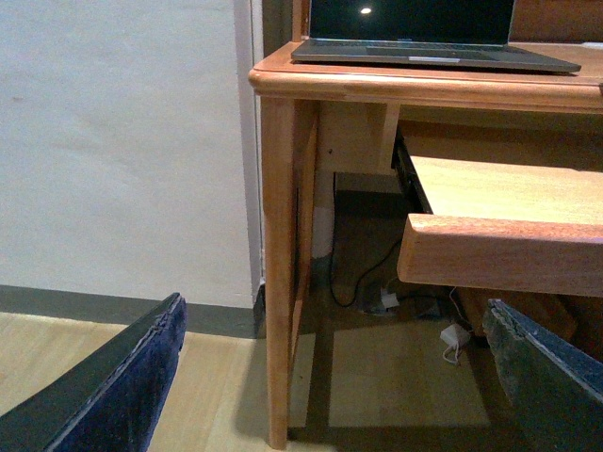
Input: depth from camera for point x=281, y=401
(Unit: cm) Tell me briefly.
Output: The camera is separated from point x=281, y=401 by 68.2 centimeters.
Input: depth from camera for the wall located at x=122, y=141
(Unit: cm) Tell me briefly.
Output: The camera is separated from the wall located at x=122, y=141 by 72.6 centimeters.
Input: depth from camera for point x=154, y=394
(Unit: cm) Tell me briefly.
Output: The camera is separated from point x=154, y=394 by 8.4 centimeters.
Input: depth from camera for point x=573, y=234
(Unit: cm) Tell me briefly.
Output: The camera is separated from point x=573, y=234 by 23.3 centimeters.
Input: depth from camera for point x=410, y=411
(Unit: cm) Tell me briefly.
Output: The camera is separated from point x=410, y=411 by 82.3 centimeters.
